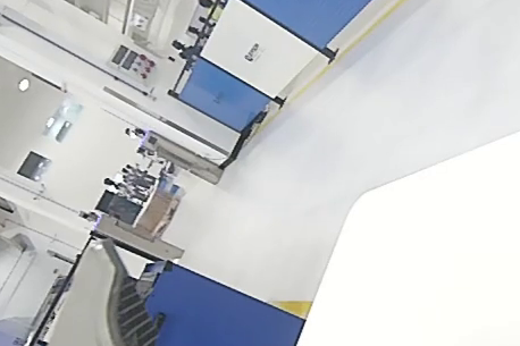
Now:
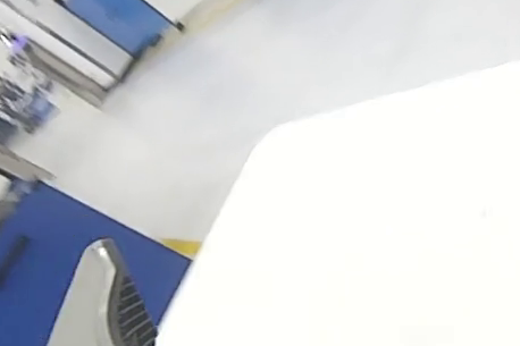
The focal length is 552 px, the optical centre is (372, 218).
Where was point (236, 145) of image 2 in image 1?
[339, 205]
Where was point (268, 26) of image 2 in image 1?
[357, 88]
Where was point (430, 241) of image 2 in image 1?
[504, 292]
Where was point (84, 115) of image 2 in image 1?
[204, 192]
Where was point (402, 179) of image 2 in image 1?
[476, 235]
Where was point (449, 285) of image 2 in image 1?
out of view
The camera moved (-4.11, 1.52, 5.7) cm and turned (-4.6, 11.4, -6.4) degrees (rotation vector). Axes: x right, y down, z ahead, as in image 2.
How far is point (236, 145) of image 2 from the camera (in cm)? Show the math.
Same point in image 1: (339, 205)
Lens distortion: small
Corrected for the turn = (339, 205) rotated by (4.6, -11.4, 6.4) degrees = (230, 149)
Parallax in x = 230 - 236 = -6 px, too small to triangulate
Depth ≈ 283.0 cm
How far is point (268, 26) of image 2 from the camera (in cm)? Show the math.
Same point in image 1: (357, 88)
Lens distortion: small
Corrected for the turn = (357, 88) rotated by (4.6, -11.4, 6.4) degrees = (262, 29)
Parallax in x = 262 - 268 = -6 px, too small to triangulate
Depth ≈ 361.1 cm
